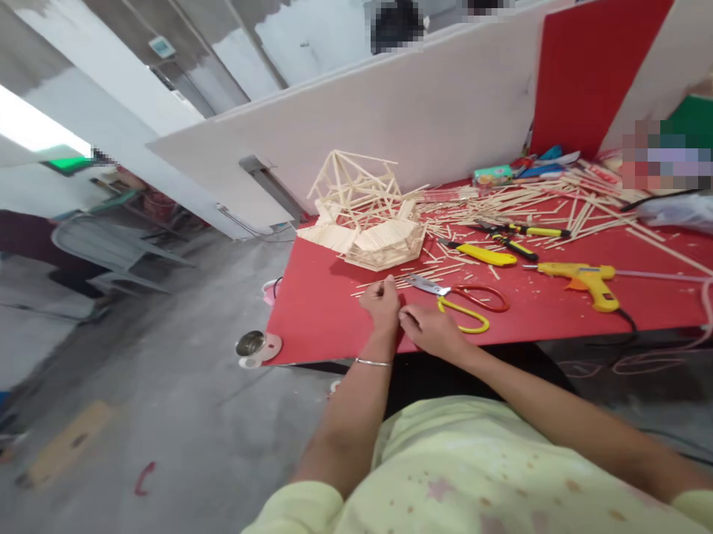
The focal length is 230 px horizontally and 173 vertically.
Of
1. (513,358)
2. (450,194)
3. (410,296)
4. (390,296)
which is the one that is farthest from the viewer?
(450,194)

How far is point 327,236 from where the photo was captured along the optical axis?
48.1 centimetres

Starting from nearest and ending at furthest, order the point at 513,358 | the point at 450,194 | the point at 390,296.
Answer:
the point at 390,296, the point at 513,358, the point at 450,194

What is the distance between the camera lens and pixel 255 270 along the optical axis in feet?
6.570

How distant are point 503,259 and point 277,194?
66.3 cm

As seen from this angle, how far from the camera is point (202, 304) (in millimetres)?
1902

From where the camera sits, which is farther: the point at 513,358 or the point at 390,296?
the point at 513,358

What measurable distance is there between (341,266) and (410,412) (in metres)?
0.422

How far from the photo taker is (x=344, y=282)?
58.5cm

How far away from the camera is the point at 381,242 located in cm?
41.6

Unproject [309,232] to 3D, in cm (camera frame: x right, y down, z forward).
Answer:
(-9.4, -9.4, 49.3)

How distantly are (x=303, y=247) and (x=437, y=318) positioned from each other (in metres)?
0.471

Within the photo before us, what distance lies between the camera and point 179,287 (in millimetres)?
2205

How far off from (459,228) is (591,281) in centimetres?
29.1

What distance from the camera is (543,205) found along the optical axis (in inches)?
20.26

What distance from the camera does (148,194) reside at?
285.9cm

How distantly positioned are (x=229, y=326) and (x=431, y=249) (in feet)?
4.972

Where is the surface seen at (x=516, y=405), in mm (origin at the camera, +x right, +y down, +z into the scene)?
(206, 237, 282)

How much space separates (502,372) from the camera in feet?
0.978

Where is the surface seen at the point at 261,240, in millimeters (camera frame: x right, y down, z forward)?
(-955, -359, 2497)

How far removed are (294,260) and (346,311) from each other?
0.837 ft
